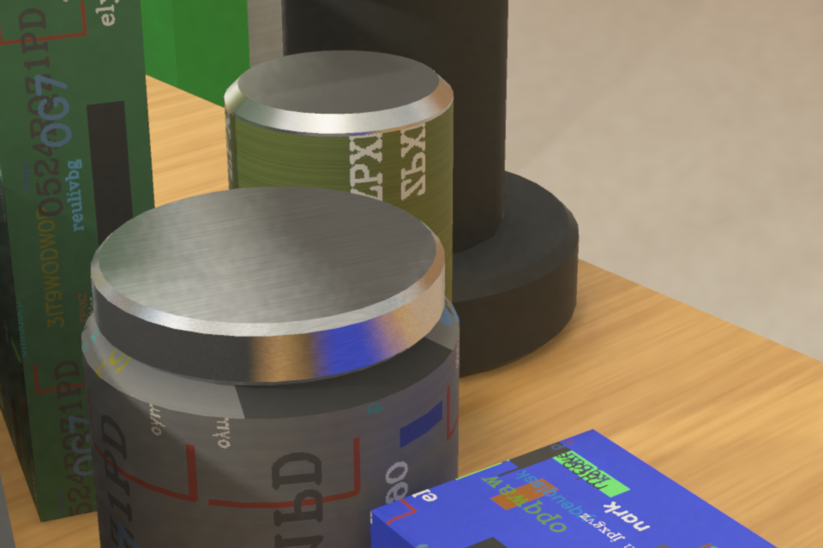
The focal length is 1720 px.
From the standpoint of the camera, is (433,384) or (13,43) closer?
(433,384)

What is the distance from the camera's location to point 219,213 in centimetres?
41.7

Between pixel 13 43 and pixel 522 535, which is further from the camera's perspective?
pixel 13 43

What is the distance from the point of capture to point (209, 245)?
0.400 m

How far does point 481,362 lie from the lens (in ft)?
1.914

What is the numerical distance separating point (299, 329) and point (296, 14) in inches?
9.15

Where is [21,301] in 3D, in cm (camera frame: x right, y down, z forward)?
(-10.8, 0.8, 47.5)

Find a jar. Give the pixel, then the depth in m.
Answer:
(267, 370), 0.365 m

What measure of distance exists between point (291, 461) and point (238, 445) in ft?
0.039

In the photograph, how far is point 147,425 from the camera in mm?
375

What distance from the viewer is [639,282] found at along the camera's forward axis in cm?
237.5

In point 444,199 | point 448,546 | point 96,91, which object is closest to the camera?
point 448,546

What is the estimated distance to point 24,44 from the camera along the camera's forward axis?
447mm

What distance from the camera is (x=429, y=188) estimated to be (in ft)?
1.594

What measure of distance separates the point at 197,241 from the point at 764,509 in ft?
0.673

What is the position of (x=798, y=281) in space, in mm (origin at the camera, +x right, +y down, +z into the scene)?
(536, 10, 2376)

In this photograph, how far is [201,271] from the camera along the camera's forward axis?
38.7 centimetres

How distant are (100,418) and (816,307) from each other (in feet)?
6.581
